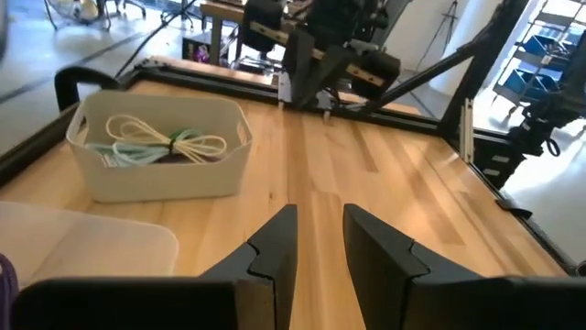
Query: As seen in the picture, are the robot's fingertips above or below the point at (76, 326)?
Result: Above
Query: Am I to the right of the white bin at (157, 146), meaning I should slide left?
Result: Yes
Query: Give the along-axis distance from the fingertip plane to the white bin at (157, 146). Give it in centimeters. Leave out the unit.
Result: 27.2
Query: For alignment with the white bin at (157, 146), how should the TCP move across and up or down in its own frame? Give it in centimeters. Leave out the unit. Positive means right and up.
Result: [-19.0, -4.9]
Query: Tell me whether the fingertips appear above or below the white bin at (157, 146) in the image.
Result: Below
